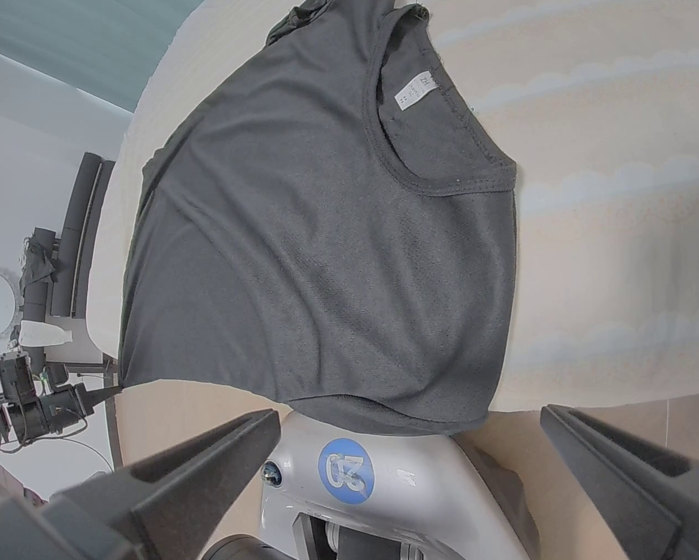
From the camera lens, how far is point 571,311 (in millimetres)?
111

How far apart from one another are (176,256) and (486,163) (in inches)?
14.33

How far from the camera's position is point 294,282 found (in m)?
0.210

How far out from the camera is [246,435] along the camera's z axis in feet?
0.256

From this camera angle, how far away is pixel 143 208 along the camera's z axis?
0.475 metres

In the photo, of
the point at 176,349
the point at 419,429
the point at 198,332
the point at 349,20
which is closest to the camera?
the point at 419,429

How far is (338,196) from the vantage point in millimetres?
196

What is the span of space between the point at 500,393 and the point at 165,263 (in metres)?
0.415

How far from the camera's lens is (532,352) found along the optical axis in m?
0.123

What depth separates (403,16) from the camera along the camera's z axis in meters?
0.188

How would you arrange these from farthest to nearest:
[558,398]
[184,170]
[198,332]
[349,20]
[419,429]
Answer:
[184,170] → [198,332] → [349,20] → [419,429] → [558,398]

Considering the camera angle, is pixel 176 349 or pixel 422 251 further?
pixel 176 349

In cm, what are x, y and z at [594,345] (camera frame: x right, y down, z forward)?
(11.6, 3.3, 10.5)

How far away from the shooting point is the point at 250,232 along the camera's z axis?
252mm

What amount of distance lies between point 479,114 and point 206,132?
37.5 centimetres

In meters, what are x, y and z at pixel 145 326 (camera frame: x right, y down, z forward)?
(-0.310, 0.070, 0.396)

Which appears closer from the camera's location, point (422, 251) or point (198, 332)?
point (422, 251)

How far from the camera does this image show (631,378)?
0.097 m

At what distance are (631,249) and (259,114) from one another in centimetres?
34.5

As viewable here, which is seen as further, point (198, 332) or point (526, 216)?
point (198, 332)

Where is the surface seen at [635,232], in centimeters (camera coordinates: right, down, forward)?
(13.4, -2.2, 9.4)

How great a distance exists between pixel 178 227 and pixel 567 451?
1.430ft

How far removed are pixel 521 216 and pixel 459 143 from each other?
0.059 metres
